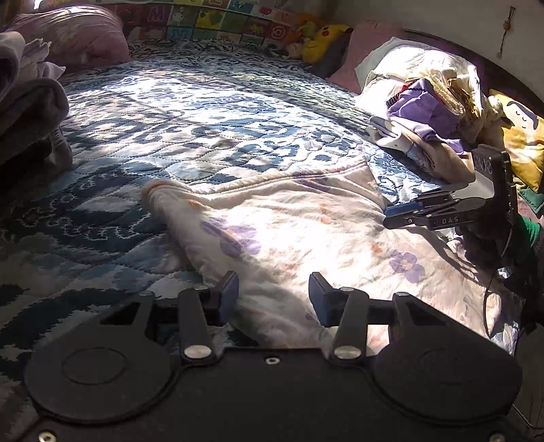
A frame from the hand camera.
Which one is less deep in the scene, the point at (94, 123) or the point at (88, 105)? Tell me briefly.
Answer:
The point at (94, 123) is closer to the camera.
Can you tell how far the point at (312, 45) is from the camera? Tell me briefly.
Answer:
I'd say 1.422 m.
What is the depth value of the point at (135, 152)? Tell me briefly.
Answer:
The camera is 0.292 m from the point at (135, 152).
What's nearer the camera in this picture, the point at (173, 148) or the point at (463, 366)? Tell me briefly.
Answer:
The point at (463, 366).
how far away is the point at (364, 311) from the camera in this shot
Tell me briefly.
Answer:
Roughly 0.081 m.
